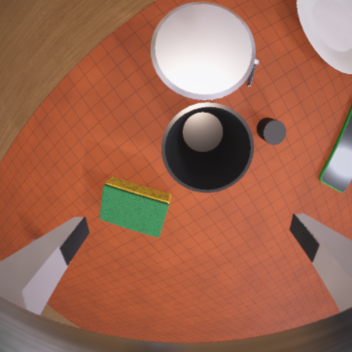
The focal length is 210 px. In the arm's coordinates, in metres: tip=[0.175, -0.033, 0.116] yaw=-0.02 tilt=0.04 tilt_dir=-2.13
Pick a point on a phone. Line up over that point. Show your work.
Phone: at (349, 146)
Where the gripper would land: (190, 147)
Error right in the picture ≈ 0.241 m
Error up in the picture ≈ 0.002 m
Picture right, in the arm's axes = (cos(yaw), sin(yaw)) = (cos(-0.02), sin(-0.02)) = (1.000, -0.020)
Picture up, in the arm's axes = (-sin(yaw), cos(yaw)) = (0.020, 1.000)
Move = error right × picture right + error up × picture up = 0.241 × (1.000, -0.020) + 0.002 × (0.020, 1.000) = (0.241, -0.003) m
Target = tip + move = (0.175, -0.033) + (0.241, -0.003) = (0.416, -0.036) m
Length of the move = √(0.241² + (-0.003)²) = 0.241 m
Lined up to begin with (within 0.02 m)? 0.241 ≥ 0.02, so no
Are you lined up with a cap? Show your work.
Cap: at (271, 130)
Where the gripper would land: (190, 147)
Error right in the picture ≈ 0.094 m
Error up in the picture ≈ 0.025 m
Picture right, in the arm's axes = (cos(yaw), sin(yaw)) = (cos(-0.02), sin(-0.02)) = (1.000, -0.020)
Picture up, in the arm's axes = (-sin(yaw), cos(yaw)) = (0.020, 1.000)
Move = error right × picture right + error up × picture up = 0.094 × (1.000, -0.020) + 0.025 × (0.020, 1.000) = (0.095, 0.023) m
Target = tip + move = (0.175, -0.033) + (0.095, 0.023) = (0.270, -0.010) m
Length of the move = √(0.095² + 0.023²) = 0.098 m
Lined up (within 0.02 m)? 0.098 ≥ 0.02, so no
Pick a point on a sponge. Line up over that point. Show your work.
Sponge: at (134, 206)
Where the gripper would land: (190, 147)
Error right in the picture ≈ -0.071 m
Error up in the picture ≈ -0.068 m
Picture right, in the arm's axes = (cos(yaw), sin(yaw)) = (cos(-0.02), sin(-0.02)) = (1.000, -0.020)
Picture up, in the arm's axes = (-sin(yaw), cos(yaw)) = (0.020, 1.000)
Move = error right × picture right + error up × picture up = -0.071 × (1.000, -0.020) + (-0.068) × (0.020, 1.000) = (-0.072, -0.067) m
Target = tip + move = (0.175, -0.033) + (-0.072, -0.067) = (0.103, -0.100) m
Length of the move = √((-0.072)² + (-0.067)²) = 0.098 m
Lined up to begin with (within 0.02 m)? 0.098 ≥ 0.02, so no
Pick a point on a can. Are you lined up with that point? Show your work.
Can: at (202, 51)
Where the gripper would land: (190, 147)
Error right in the picture ≈ 0.010 m
Error up in the picture ≈ 0.093 m
Picture right, in the arm's axes = (cos(yaw), sin(yaw)) = (cos(-0.02), sin(-0.02)) = (1.000, -0.020)
Picture up, in the arm's axes = (-sin(yaw), cos(yaw)) = (0.020, 1.000)
Move = error right × picture right + error up × picture up = 0.010 × (1.000, -0.020) + 0.093 × (0.020, 1.000) = (0.012, 0.093) m
Target = tip + move = (0.175, -0.033) + (0.012, 0.093) = (0.187, 0.060) m
Length of the move = √(0.012² + 0.093²) = 0.094 m
Lined up (within 0.02 m)? 0.094 ≥ 0.02, so no
